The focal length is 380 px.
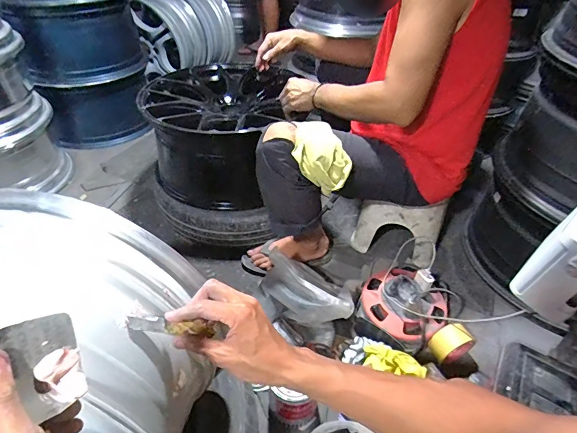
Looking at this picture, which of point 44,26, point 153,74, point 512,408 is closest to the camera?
point 512,408

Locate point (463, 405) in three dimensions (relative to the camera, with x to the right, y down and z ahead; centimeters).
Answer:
(17.0, 18.3, 36.6)

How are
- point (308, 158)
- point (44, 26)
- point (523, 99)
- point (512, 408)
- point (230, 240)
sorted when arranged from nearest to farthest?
point (512, 408) → point (308, 158) → point (230, 240) → point (44, 26) → point (523, 99)

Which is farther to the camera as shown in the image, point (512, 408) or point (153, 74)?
point (153, 74)

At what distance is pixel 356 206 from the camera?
123.9cm

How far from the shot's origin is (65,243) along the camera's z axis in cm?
44.0

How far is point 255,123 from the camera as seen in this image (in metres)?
0.973

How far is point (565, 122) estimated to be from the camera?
76.3 cm

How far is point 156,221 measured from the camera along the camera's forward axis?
3.866ft

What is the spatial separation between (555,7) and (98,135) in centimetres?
173.6

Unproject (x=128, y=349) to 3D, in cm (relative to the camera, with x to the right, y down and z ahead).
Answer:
(-17.6, 14.6, 41.4)

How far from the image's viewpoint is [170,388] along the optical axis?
45.3 centimetres

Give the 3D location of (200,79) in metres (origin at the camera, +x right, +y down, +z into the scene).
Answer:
(-0.274, -0.428, 1.176)

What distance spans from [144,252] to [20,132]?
3.565 ft

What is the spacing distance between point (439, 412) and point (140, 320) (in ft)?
1.083

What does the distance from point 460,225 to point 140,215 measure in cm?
102.2

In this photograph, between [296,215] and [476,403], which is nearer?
[476,403]

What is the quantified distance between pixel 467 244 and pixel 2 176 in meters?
1.498

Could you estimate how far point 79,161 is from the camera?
1.433 m

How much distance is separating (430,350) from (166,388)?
2.129 feet

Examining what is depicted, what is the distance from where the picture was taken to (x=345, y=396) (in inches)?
15.62

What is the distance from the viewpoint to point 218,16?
1766 mm
